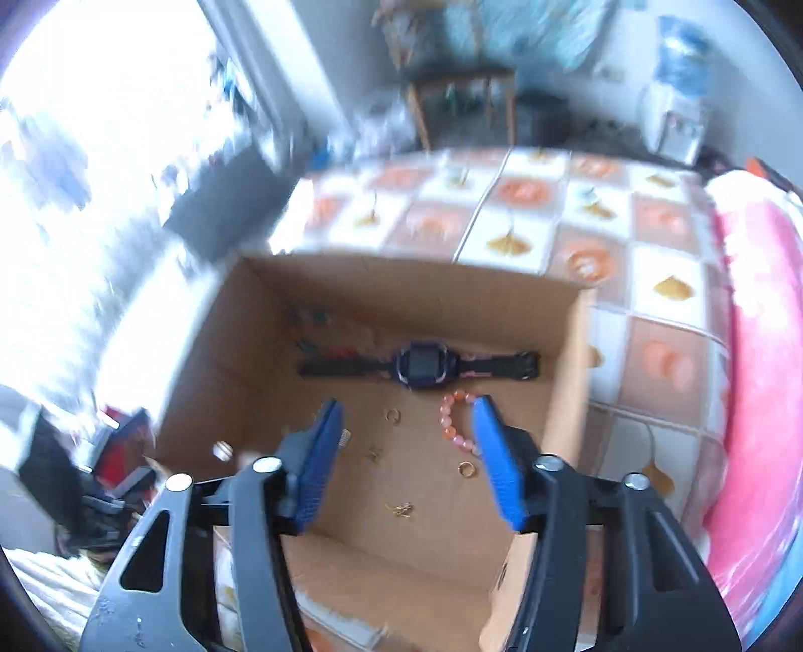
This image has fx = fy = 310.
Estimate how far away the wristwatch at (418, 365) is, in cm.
29.7
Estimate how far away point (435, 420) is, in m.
0.266
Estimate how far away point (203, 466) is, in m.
0.243
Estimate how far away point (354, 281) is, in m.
0.261
